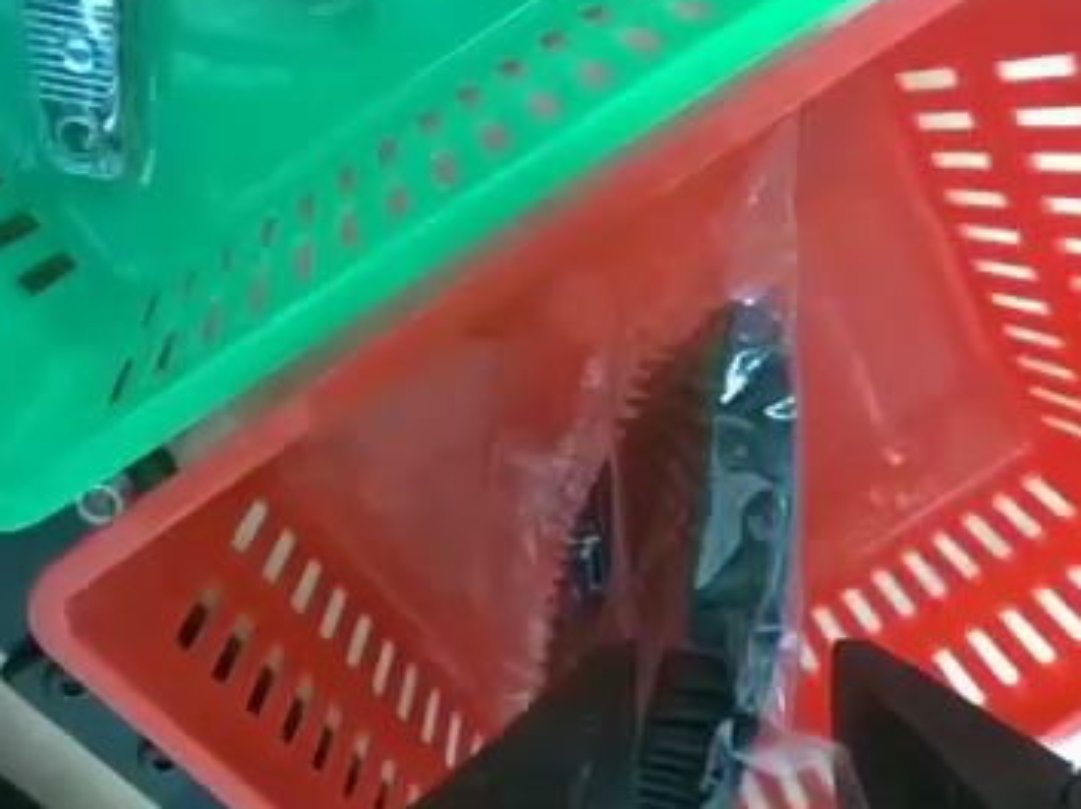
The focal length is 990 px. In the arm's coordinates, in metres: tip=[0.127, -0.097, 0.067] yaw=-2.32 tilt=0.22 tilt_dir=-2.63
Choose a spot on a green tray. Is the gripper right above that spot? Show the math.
Green tray: pixel (16, 315)
Spot straight below the gripper: (617, 439)
Gap right in the image ≈ -0.086 m
Gap up in the image ≈ 0.034 m
Image right, in the arm's axes = (cos(yaw), sin(yaw)) = (cos(-2.32), sin(-2.32)) = (-0.681, -0.732)
Image up, in the arm's axes = (-sin(yaw), cos(yaw)) = (0.732, -0.681)
Move = gap right × image right + gap up × image up = -0.086 × (-0.681, -0.732) + 0.034 × (0.732, -0.681) = (0.083, 0.040) m
Target = tip + move = (0.127, -0.097) + (0.083, 0.040) = (0.210, -0.057) m
Length of the move = √(0.083² + 0.040²) = 0.092 m
Lined up (within 0.02 m)? 0.092 ≥ 0.02, so no
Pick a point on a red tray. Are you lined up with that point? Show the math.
Red tray: pixel (1048, 520)
Spot straight below the gripper: (617, 439)
Gap right in the image ≈ 0.079 m
Gap up in the image ≈ -0.015 m
Image right, in the arm's axes = (cos(yaw), sin(yaw)) = (cos(-2.32), sin(-2.32)) = (-0.681, -0.732)
Image up, in the arm's axes = (-sin(yaw), cos(yaw)) = (0.732, -0.681)
Move = gap right × image right + gap up × image up = 0.079 × (-0.681, -0.732) + (-0.015) × (0.732, -0.681) = (-0.065, -0.048) m
Target = tip + move = (0.127, -0.097) + (-0.065, -0.048) = (0.062, -0.145) m
Length of the move = √((-0.065)² + (-0.048)²) = 0.081 m
Lined up (within 0.02 m)? 0.081 ≥ 0.02, so no
